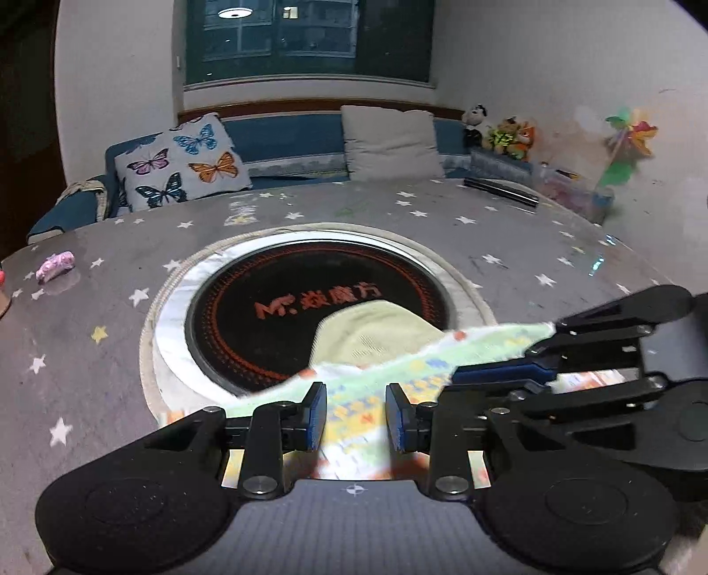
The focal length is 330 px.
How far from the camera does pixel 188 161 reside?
4.207 ft

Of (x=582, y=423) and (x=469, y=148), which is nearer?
(x=582, y=423)

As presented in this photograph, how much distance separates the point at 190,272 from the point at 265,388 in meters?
0.18

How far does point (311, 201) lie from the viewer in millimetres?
476

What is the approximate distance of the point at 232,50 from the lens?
1.76m

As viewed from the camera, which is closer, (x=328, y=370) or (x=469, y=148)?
(x=328, y=370)

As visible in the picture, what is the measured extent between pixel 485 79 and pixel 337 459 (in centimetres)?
258.0

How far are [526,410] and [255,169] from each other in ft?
5.87

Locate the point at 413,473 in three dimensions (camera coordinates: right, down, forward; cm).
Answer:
(2.7, 7.8, 14.2)

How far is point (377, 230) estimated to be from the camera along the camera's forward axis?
1.321 feet

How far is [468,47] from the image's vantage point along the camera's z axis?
5.934 ft

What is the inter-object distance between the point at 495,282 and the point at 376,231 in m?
0.16

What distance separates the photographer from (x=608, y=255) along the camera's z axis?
16.53 inches

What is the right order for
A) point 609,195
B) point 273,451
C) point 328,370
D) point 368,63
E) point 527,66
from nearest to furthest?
point 273,451, point 328,370, point 609,195, point 527,66, point 368,63

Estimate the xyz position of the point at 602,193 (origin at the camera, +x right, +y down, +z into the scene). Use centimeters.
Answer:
(117.1, -55.8, 117.2)

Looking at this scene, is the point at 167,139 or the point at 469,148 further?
the point at 469,148

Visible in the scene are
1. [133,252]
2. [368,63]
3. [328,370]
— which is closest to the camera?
[328,370]

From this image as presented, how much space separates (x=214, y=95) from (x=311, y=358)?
2411 millimetres

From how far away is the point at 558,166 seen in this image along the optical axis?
5.015 feet

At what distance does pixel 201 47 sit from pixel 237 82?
481 millimetres

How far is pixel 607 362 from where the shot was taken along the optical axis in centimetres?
12.2

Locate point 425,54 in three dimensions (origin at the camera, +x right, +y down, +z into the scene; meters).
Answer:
(0.615, -2.272, 2.219)

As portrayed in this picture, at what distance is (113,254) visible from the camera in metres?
0.34
